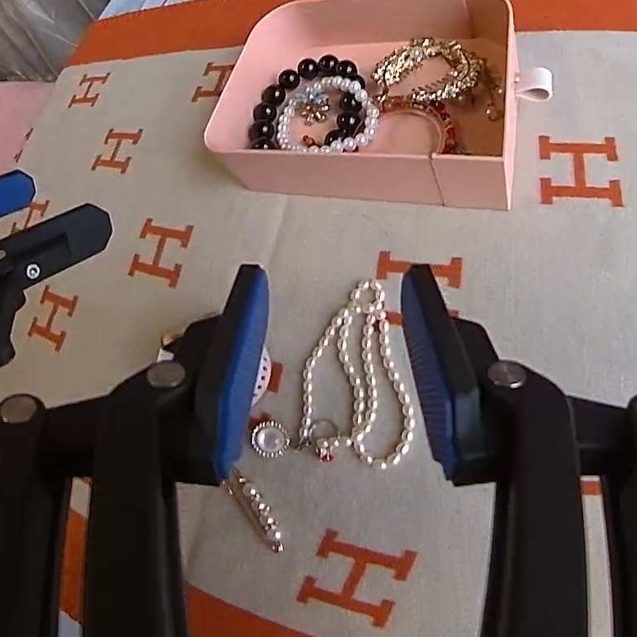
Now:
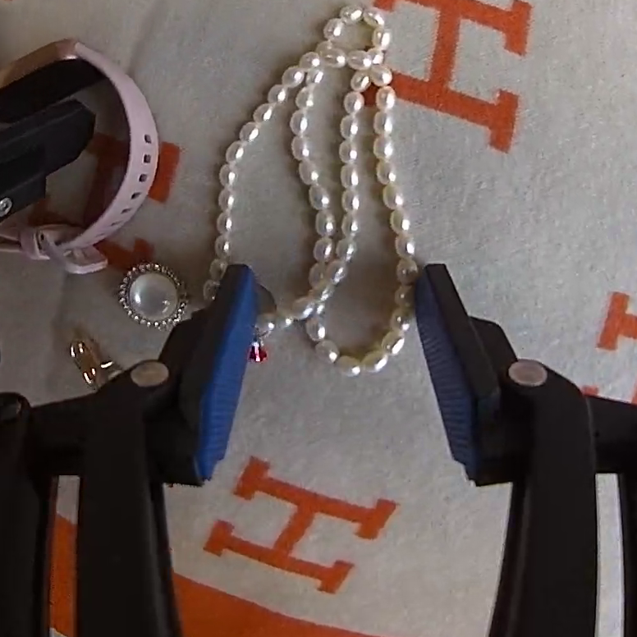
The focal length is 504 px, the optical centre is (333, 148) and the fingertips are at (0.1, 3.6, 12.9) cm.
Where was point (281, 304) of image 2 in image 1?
[340, 434]
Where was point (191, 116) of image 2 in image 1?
[287, 347]
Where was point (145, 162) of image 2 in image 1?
[263, 370]
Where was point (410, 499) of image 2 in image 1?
[425, 551]
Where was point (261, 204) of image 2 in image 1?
[326, 387]
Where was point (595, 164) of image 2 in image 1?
[511, 337]
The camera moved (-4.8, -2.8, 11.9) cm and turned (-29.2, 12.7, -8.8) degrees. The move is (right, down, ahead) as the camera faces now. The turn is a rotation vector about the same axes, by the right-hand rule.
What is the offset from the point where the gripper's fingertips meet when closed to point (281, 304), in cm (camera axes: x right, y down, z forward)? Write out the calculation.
Same point in image 1: (340, 434)
Lens distortion: too large to triangulate
Depth by eye: about 12.9 cm
Right of the camera: about -1.4 cm
Down from the camera: about 4.2 cm
From the fingertips = (right, down, depth) - fingertips = (-1.4, 4.2, 12.9) - (0.1, 3.6, 12.9) = (-1.5, 0.6, 0.0) cm
Between the fingers? yes
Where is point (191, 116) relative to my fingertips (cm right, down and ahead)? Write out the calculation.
Same point in image 1: (287, 347)
Lens distortion: too large to triangulate
Depth by eye: about 13.8 cm
Right of the camera = (x - centre x) * depth / focal length = (191 - 333) * 13.8 / 504 = -3.9 cm
Down from the camera = (y - centre y) * depth / focal length = (116 - 148) * 13.8 / 504 = -0.9 cm
From the fingertips = (right, down, depth) - fingertips = (-3.9, -0.9, 13.8) - (0.1, 3.6, 12.9) = (-4.0, -4.5, 0.9) cm
Between the fingers? no
